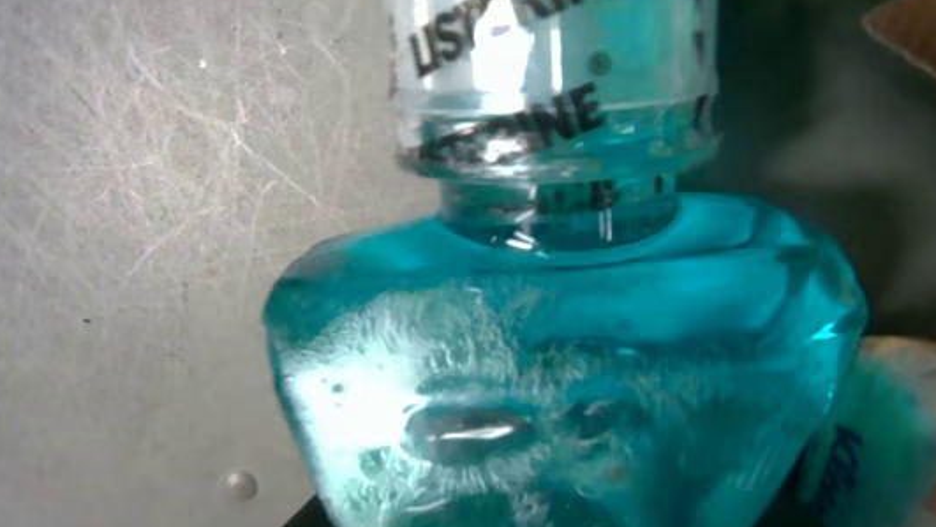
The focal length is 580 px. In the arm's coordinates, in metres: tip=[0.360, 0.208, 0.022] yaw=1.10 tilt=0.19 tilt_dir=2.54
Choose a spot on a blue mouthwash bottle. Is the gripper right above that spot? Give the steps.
Blue mouthwash bottle: pixel (559, 351)
Where the gripper would land: (525, 447)
Offset right in the picture ~ 0.003 m
Offset up in the picture ~ 0.033 m
Picture right, in the arm's axes = (cos(yaw), sin(yaw)) = (cos(1.10), sin(1.10)) = (0.454, 0.891)
Picture up, in the arm's axes = (-sin(yaw), cos(yaw)) = (-0.891, 0.454)
Move = offset right * picture right + offset up * picture up = 0.003 * (0.454, 0.891) + 0.033 * (-0.891, 0.454) = (-0.028, 0.018) m
Target = tip + move = (0.360, 0.208) + (-0.028, 0.018) = (0.332, 0.226) m
Length of the move = sqrt((-0.028)**2 + 0.018**2) = 0.033 m
Lined up (within 0.02 m)? 0.033 >= 0.02, so no
